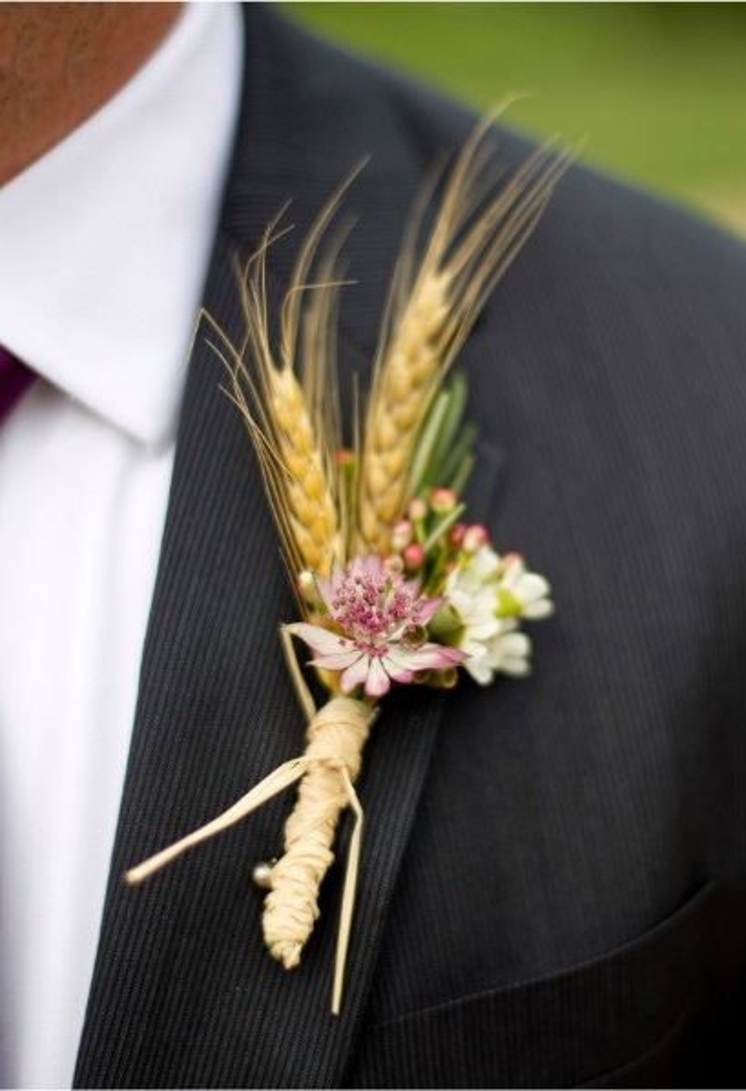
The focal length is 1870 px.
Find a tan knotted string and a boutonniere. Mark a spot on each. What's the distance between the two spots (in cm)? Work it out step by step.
Tan knotted string: at (303, 831), depth ≈ 32.3 cm
Boutonniere: at (374, 509), depth ≈ 34.1 cm
Difference in the image plane ≈ 5.7 cm
Depth difference = 34.1 − 32.3 = 1.8 cm
Total distance = √(difference in the image plane² + depth difference²) = √(5.7² + 1.8²) = 6.0 cm
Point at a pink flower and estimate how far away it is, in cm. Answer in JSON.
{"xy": [373, 628], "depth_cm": 31.5}
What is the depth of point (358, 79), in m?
0.42
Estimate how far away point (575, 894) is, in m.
0.36
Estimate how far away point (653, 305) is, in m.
0.40
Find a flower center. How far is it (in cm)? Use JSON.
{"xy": [373, 610], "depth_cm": 31.4}
